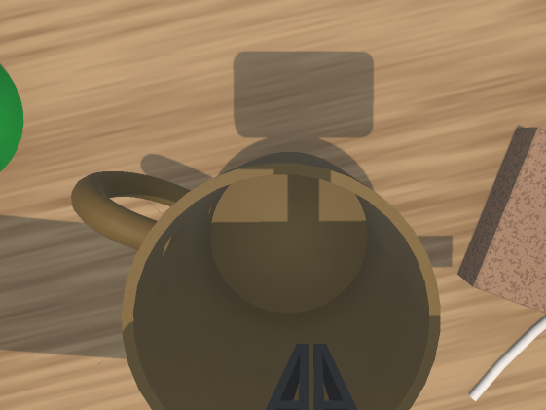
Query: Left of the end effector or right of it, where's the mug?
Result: I'd say left.
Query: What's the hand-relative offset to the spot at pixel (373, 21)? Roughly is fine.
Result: 3 cm right, 8 cm up and 14 cm forward in the hand's frame.
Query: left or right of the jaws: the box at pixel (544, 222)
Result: I'd say right.
